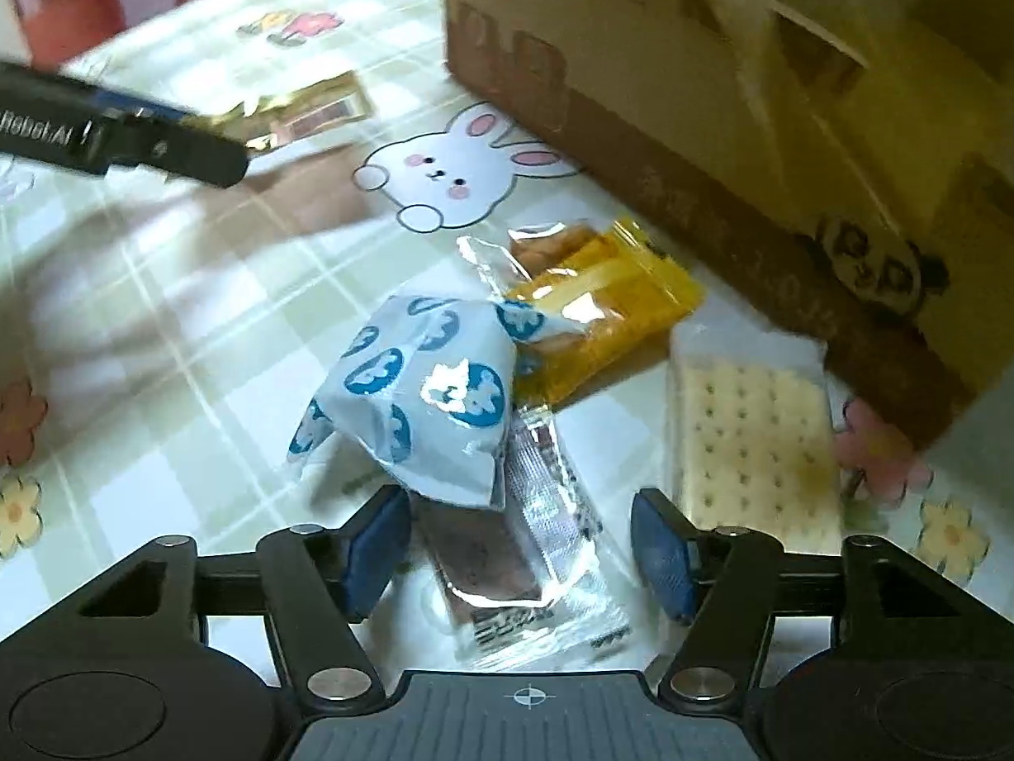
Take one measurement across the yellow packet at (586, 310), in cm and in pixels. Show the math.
Actual size: about 3.9 cm
Endpoints: (555, 265), (619, 358)
Size in the image = sqrt((619 - 555)^2 + (358 - 265)^2) = 113 px
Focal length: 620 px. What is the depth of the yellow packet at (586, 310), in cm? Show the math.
Distance from the camera = focal length * actual size / size in the image = 620 * 3.9 / 113 = 21.4 cm
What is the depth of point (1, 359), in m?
0.209
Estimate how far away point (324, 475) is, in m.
0.187
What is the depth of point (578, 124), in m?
0.261
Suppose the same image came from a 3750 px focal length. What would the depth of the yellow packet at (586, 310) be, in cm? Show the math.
Distance from the camera = focal length * actual size / size in the image = 3750 * 3.9 / 113 = 129.4 cm
